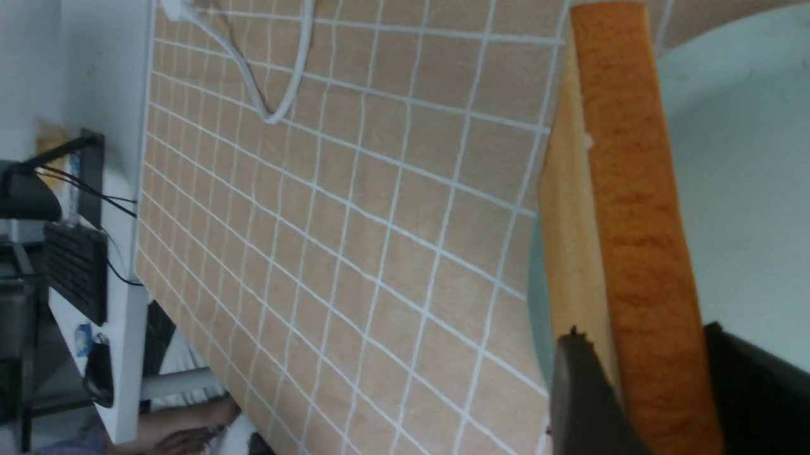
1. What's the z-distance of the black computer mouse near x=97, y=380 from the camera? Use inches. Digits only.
40.3
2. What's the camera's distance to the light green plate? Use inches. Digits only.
8.0
